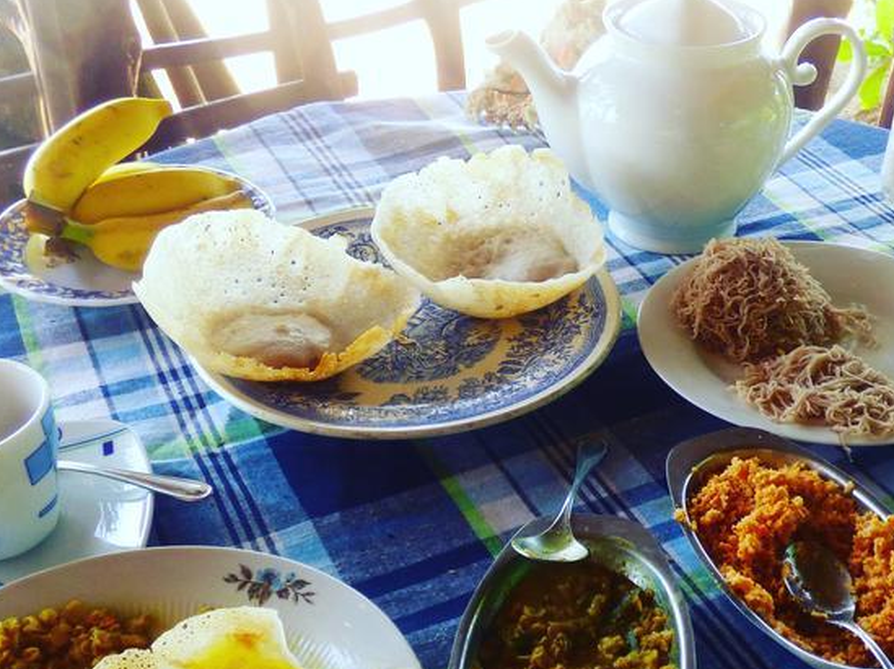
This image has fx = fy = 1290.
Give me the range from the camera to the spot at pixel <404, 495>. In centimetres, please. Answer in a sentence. The depth at the spot at pixel <404, 495> is 70.1 centimeters.
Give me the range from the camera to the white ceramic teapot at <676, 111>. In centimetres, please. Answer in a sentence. The depth at the white ceramic teapot at <676, 111> is 81.5 centimeters.
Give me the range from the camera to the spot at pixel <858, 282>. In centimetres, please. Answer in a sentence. The depth at the spot at pixel <858, 282> is 85.3 centimeters.
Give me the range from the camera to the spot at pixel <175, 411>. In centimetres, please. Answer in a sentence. The depth at the spot at pixel <175, 411> is 75.2 centimeters.
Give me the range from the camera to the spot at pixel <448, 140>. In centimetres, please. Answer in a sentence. The depth at the spot at pixel <448, 140> is 103.8 centimeters.
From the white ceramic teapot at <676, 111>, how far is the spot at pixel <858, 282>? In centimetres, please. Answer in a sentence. distance from the white ceramic teapot at <676, 111> to the spot at pixel <858, 282> is roughly 16.4 centimeters
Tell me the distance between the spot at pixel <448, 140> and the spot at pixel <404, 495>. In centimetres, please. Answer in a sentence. The straight-line distance between the spot at pixel <448, 140> and the spot at pixel <404, 495> is 44.1 centimeters.
